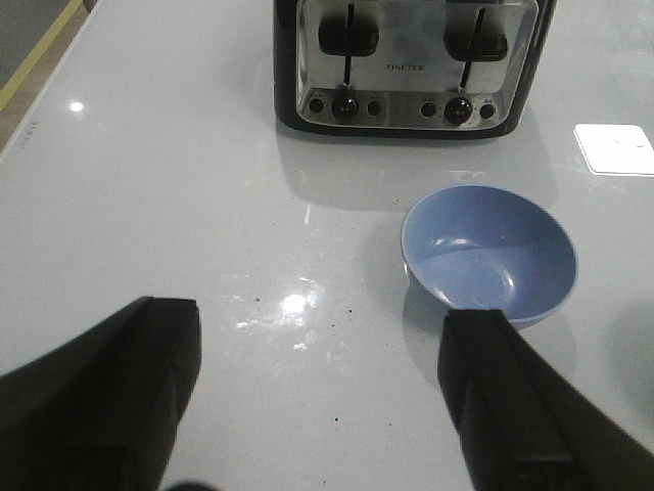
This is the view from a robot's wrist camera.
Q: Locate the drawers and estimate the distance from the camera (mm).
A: I'd need a view that shows the drawers, and this one doesn't.
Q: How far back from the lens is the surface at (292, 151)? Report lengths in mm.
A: 539 mm
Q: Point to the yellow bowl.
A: I can't tell, because I don't see any yellow bowl.
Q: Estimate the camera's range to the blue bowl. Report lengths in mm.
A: 443 mm
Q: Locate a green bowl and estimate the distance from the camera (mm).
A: I don't see any green bowl in this image.
